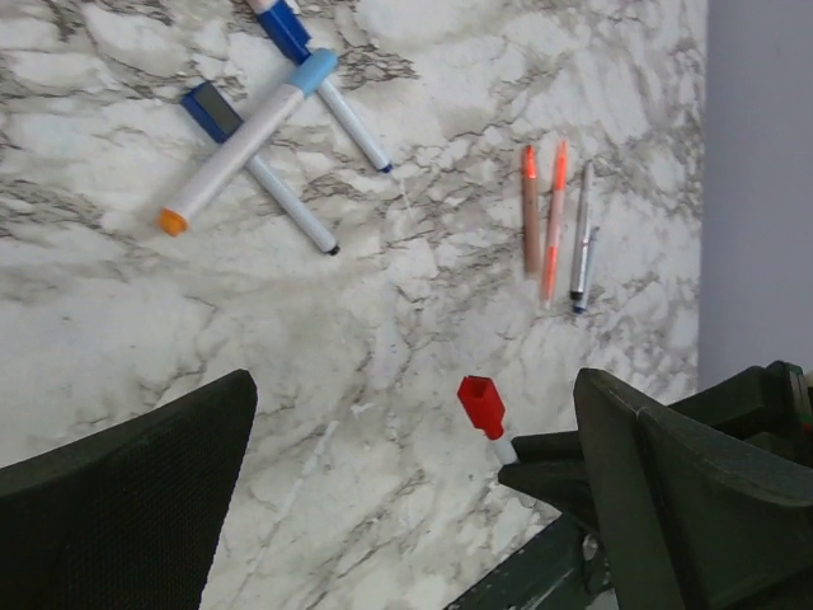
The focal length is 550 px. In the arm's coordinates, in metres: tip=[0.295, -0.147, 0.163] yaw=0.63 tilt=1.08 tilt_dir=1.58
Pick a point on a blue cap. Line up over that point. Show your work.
Blue cap: at (322, 62)
Going straight down, the gripper lands at: (179, 335)
Gap right in the image: about 0.063 m
Gap up in the image: about 0.131 m
Image right, in the arm's axes = (cos(yaw), sin(yaw)) = (cos(0.63), sin(0.63)) = (0.808, 0.589)
Image up, in the arm's axes = (-sin(yaw), cos(yaw)) = (-0.589, 0.808)
Move = gap right * image right + gap up * image up = 0.063 * (0.808, 0.589) + 0.131 * (-0.589, 0.808) = (-0.026, 0.143) m
Target = tip + move = (0.295, -0.147) + (-0.026, 0.143) = (0.269, -0.004) m
Length of the move = sqrt((-0.026)^2 + 0.143^2) = 0.145 m
Lined up before the move (within 0.02 m)? 0.145 >= 0.02, so no
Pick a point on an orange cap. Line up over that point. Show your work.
Orange cap: at (172, 223)
Going straight down, the gripper lands at: (179, 335)
Gap right in the image: about -0.009 m
Gap up in the image: about 0.049 m
Image right, in the arm's axes = (cos(yaw), sin(yaw)) = (cos(0.63), sin(0.63)) = (0.808, 0.589)
Image up, in the arm's axes = (-sin(yaw), cos(yaw)) = (-0.589, 0.808)
Move = gap right * image right + gap up * image up = -0.009 * (0.808, 0.589) + 0.049 * (-0.589, 0.808) = (-0.036, 0.034) m
Target = tip + move = (0.295, -0.147) + (-0.036, 0.034) = (0.259, -0.113) m
Length of the move = sqrt((-0.036)^2 + 0.034^2) = 0.050 m
Lined up before the move (within 0.02 m)? 0.050 >= 0.02, so no
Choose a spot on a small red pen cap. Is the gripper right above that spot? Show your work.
Small red pen cap: at (478, 394)
Going straight down, the gripper lands at: (179, 335)
Gap right in the image: about 0.075 m
Gap up in the image: about -0.023 m
Image right, in the arm's axes = (cos(yaw), sin(yaw)) = (cos(0.63), sin(0.63)) = (0.808, 0.589)
Image up, in the arm's axes = (-sin(yaw), cos(yaw)) = (-0.589, 0.808)
Move = gap right * image right + gap up * image up = 0.075 * (0.808, 0.589) + (-0.023) * (-0.589, 0.808) = (0.074, 0.026) m
Target = tip + move = (0.295, -0.147) + (0.074, 0.026) = (0.369, -0.121) m
Length of the move = sqrt(0.074^2 + 0.026^2) = 0.078 m
Lined up (within 0.02 m)? 0.078 >= 0.02, so no
